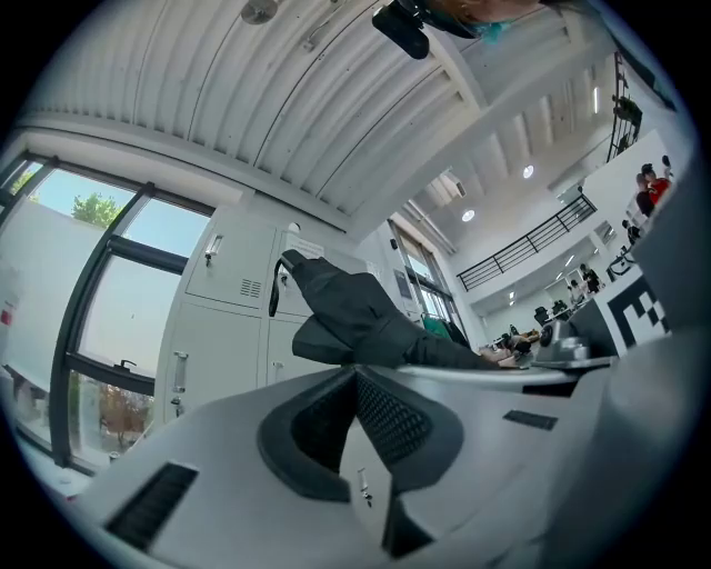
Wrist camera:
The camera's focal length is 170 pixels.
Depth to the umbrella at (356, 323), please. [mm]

131 mm.

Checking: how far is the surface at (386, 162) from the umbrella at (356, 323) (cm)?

186.8 cm.

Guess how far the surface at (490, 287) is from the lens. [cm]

495.5 cm.

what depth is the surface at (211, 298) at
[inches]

17.2 in.

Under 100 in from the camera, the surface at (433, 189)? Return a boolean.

False

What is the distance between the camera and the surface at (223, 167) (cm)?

104.1 cm.

